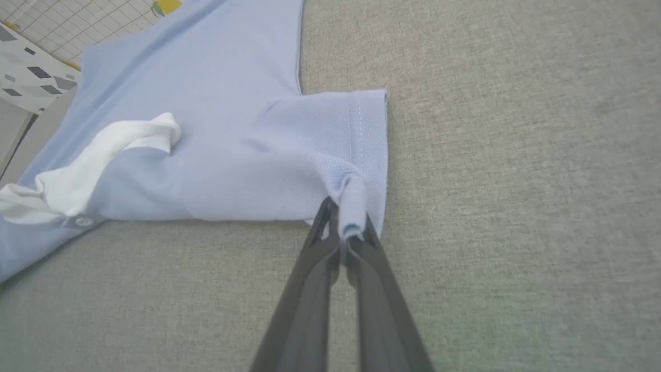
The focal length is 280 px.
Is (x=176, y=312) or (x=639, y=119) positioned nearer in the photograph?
(x=639, y=119)

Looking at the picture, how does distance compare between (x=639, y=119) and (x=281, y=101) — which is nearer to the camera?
(x=639, y=119)

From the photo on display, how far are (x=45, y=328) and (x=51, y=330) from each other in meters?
0.010

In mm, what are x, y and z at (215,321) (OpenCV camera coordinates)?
(-63, 75, 155)

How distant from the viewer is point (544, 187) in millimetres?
116

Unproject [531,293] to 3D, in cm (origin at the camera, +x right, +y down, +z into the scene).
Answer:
(7.7, 4.1, 10.4)

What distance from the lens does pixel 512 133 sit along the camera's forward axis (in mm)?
130

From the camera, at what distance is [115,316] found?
0.621ft

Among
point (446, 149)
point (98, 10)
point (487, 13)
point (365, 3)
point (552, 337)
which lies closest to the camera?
point (552, 337)

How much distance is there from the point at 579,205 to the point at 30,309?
1.326 ft

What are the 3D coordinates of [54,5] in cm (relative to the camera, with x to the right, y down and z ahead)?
(-87.7, -57.0, 81.6)

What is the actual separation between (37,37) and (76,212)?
1.217 m

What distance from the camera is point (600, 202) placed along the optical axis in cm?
10.7

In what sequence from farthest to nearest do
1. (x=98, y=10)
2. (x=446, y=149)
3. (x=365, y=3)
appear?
(x=98, y=10)
(x=365, y=3)
(x=446, y=149)

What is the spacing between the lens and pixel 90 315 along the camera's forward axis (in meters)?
0.201

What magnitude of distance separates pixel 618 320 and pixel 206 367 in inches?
7.19

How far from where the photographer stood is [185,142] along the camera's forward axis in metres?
0.215

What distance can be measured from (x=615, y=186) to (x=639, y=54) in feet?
0.238

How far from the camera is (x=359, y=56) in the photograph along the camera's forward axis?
18.6 centimetres

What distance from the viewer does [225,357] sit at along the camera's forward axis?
14.5cm

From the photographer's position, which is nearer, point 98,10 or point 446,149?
point 446,149

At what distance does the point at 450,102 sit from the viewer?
0.482 feet

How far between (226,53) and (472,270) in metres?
0.253
